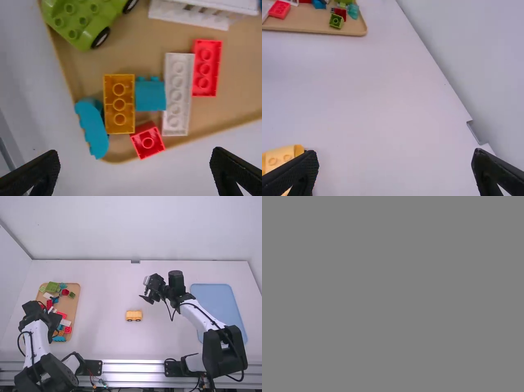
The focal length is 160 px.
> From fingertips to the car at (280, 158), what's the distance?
About 19 centimetres.
